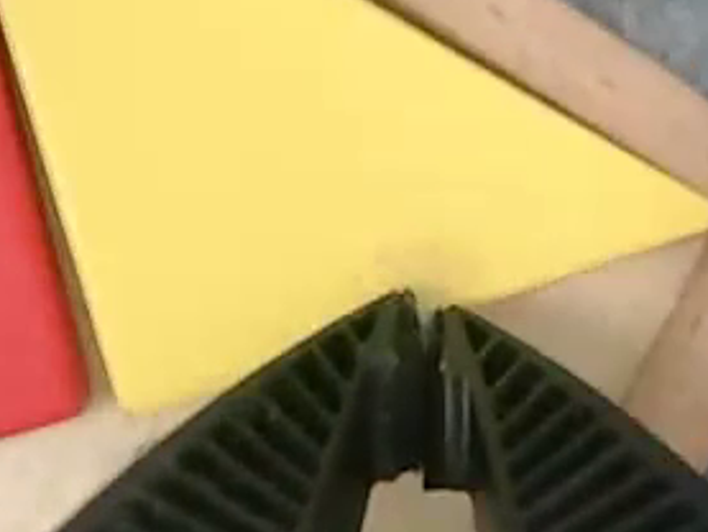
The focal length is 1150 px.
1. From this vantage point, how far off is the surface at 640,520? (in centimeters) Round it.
Around 9 cm
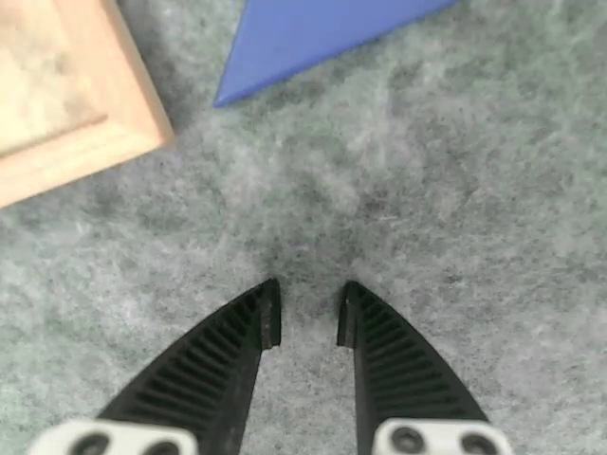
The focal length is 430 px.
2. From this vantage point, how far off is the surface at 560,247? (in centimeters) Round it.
Around 12 cm
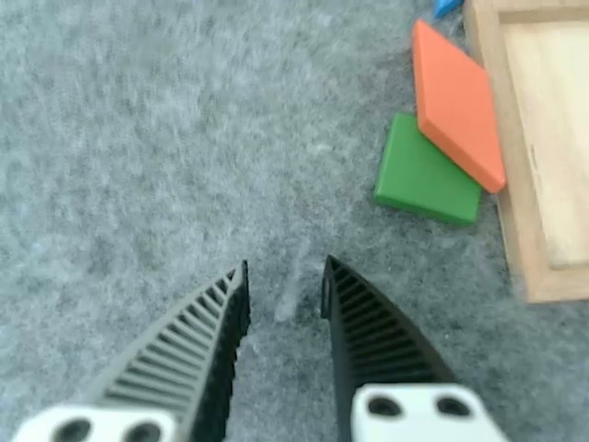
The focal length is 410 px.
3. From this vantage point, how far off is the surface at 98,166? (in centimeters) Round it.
Around 16 cm
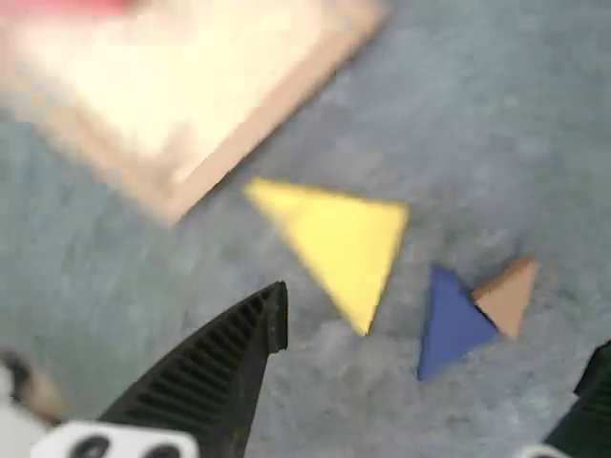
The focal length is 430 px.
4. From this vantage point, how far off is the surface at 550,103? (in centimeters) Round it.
Around 18 cm
